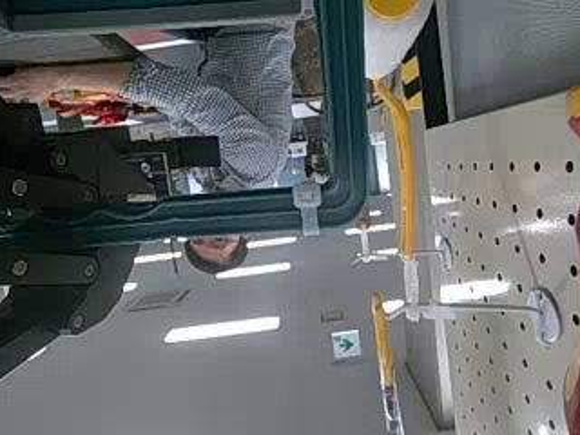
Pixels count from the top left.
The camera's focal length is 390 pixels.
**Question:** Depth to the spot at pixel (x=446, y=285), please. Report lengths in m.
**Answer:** roughly 0.43 meters

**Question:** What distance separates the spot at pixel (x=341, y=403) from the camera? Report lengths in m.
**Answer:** roughly 2.83 meters

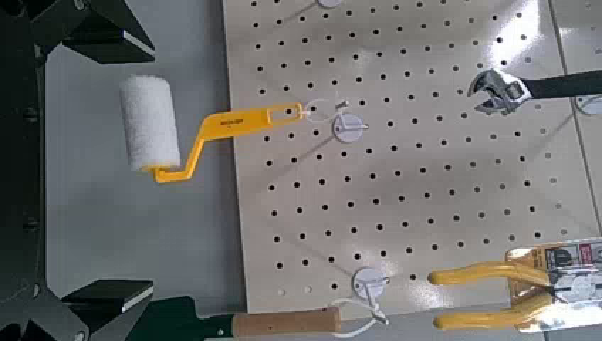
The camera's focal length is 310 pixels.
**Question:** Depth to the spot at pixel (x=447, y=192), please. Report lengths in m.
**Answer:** roughly 0.35 meters

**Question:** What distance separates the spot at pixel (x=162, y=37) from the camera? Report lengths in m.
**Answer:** roughly 0.42 meters

